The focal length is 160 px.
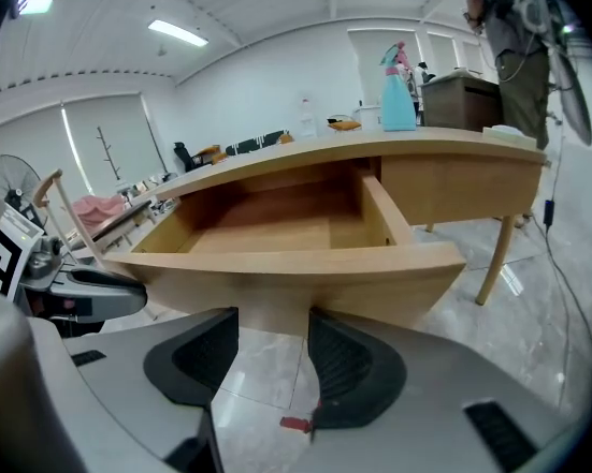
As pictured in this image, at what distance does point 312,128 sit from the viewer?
2718 millimetres

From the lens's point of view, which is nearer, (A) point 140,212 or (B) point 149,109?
(A) point 140,212

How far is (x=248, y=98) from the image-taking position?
263.4 cm

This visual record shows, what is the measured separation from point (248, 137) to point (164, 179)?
204.0 centimetres

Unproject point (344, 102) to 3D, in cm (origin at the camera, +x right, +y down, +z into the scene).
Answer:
(100.5, -257.3, 254.8)

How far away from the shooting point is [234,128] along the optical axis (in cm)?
303.2

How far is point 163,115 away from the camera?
7.514 ft

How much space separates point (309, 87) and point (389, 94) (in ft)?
11.150

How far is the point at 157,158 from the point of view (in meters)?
2.453

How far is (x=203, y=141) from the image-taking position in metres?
3.209

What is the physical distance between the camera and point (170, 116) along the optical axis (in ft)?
8.041

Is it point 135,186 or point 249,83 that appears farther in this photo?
point 249,83

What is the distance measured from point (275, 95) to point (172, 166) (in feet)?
8.777

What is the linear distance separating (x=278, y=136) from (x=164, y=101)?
280.1 centimetres

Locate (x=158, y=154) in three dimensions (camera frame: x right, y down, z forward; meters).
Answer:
(-2.871, -1.721, 2.469)

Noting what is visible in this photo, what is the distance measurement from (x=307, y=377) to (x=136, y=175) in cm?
374.4

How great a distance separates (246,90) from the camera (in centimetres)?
253.9

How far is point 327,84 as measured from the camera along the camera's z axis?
2378mm

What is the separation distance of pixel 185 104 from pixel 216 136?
1.228 m

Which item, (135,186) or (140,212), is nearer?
(140,212)

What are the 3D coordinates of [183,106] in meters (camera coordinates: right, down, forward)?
(-2.668, -3.171, 2.681)
